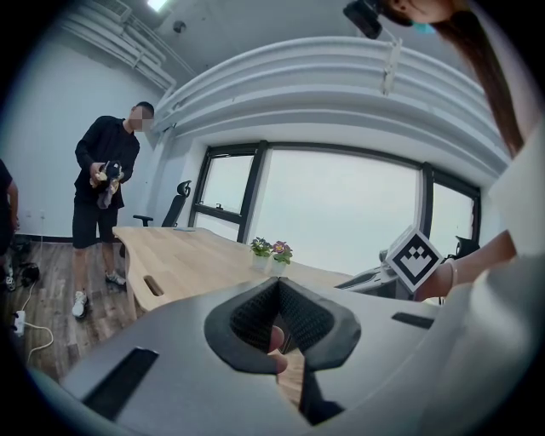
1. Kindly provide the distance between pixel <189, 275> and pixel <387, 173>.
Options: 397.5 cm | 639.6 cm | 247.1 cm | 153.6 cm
153.6 cm
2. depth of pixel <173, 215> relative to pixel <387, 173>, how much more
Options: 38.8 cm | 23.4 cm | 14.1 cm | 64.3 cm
23.4 cm
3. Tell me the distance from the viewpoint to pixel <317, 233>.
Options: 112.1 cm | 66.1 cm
112.1 cm
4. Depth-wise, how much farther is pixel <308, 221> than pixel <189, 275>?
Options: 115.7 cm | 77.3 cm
77.3 cm
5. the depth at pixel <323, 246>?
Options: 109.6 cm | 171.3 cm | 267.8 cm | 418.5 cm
109.6 cm
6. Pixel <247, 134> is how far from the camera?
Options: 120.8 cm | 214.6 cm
120.8 cm
